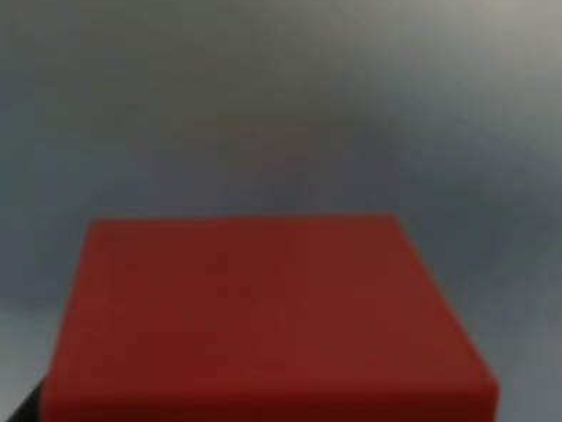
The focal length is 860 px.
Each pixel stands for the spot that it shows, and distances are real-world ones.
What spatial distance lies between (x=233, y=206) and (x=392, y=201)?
0.02 meters

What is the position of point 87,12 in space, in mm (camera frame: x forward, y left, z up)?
(116, 26, 27)

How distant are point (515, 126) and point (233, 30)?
0.140ft

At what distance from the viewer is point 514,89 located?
124 mm

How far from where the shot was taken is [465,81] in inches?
4.85

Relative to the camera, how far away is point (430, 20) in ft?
0.39

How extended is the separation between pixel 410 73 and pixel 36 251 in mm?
61

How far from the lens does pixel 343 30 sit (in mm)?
119

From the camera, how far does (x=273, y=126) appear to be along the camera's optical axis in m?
0.12

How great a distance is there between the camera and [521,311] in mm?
138

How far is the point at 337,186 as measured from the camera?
12.8 centimetres

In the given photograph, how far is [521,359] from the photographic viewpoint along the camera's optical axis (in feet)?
0.46

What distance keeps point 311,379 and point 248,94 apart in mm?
53

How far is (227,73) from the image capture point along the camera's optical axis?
0.395ft

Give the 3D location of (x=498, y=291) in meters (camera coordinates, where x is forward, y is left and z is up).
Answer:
(0.136, -0.033, -0.012)

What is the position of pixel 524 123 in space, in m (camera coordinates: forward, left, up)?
(0.126, -0.034, 0.013)

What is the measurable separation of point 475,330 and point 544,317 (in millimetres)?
11
